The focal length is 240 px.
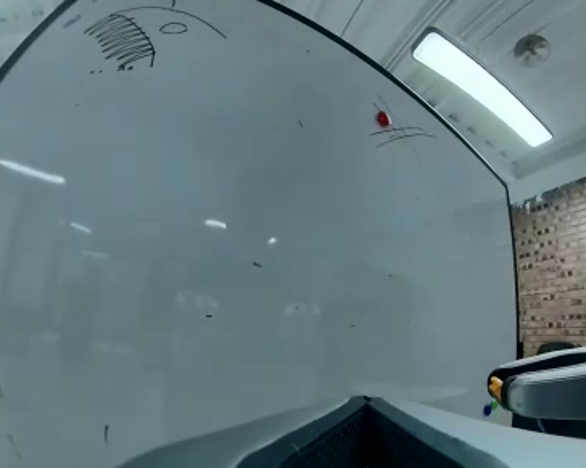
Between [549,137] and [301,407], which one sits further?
[549,137]

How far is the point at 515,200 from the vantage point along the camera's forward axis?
5.974 ft

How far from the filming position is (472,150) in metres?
0.588

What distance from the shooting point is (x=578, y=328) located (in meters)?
0.916

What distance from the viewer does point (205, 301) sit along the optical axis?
24.1cm

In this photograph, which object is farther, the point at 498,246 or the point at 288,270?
the point at 498,246

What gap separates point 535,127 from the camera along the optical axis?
3.534ft

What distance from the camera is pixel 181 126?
281 millimetres

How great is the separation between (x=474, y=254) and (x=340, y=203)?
0.379 metres

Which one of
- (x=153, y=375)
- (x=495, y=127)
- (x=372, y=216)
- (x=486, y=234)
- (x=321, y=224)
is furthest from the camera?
(x=495, y=127)

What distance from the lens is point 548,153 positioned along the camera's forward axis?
1.527m

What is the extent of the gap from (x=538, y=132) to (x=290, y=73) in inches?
71.42

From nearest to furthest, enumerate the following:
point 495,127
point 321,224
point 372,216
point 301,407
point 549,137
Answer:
1. point 301,407
2. point 321,224
3. point 372,216
4. point 549,137
5. point 495,127

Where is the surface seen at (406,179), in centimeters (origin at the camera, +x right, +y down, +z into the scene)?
(19.9, -10.7, 41.2)

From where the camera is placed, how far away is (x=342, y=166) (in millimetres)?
357

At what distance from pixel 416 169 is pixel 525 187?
242.3 centimetres

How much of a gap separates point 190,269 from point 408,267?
0.307 meters

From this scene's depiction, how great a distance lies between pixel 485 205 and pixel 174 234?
720 mm

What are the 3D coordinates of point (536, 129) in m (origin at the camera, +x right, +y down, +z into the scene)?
(1.521, -0.812, 1.080)

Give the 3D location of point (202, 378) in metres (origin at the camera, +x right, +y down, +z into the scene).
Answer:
(-0.096, 0.135, 0.217)

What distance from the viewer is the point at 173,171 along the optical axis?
265mm

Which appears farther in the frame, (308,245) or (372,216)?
(372,216)

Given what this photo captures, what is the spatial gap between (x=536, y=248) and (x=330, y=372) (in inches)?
95.51
